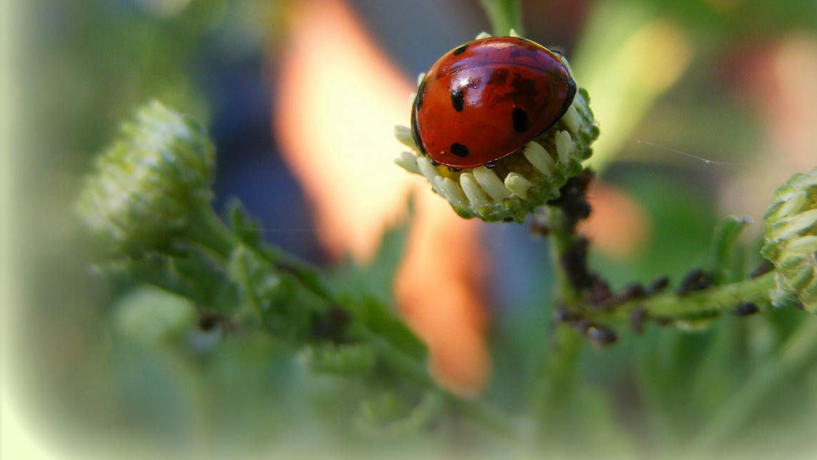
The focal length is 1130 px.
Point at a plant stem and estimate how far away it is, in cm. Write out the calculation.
Pixel: (361, 332)
Edges: (197, 213), (512, 437)
Apparent size = √((512 - 197)² + (437 - 213)²) = 387 px
Actual size ≈ 1.7 cm
Distance from the camera = focal length × actual size / apparent size = 1130 × 1.7 / 387 = 5.0 cm
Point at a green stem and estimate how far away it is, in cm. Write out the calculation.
Pixel: (561, 339)
Edges: (548, 446), (563, 212)
Apparent size = √((563 - 548)² + (446 - 212)²) = 234 px
Actual size ≈ 1.0 cm
Distance from the camera = focal length × actual size / apparent size = 1130 × 1.0 / 234 = 4.8 cm
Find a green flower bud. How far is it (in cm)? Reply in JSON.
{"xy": [512, 170], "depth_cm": 4.4}
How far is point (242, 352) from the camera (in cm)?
6.5
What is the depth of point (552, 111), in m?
0.044
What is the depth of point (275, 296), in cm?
4.6
